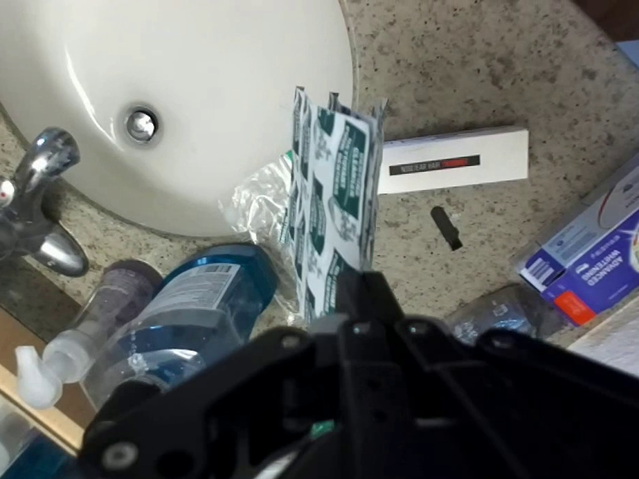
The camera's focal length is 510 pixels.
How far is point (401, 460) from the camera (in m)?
0.08
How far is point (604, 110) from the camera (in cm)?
44.3
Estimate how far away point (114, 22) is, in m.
0.49
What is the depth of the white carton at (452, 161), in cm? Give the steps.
Physical size ≈ 4.5 cm
Edges: (449, 134), (455, 186)
Size in the image = √((455 - 449)² + (186 - 134)²) = 52 px
Distance = focal length × physical size / size in the image = 510 × 4.5 / 52 = 44.1 cm
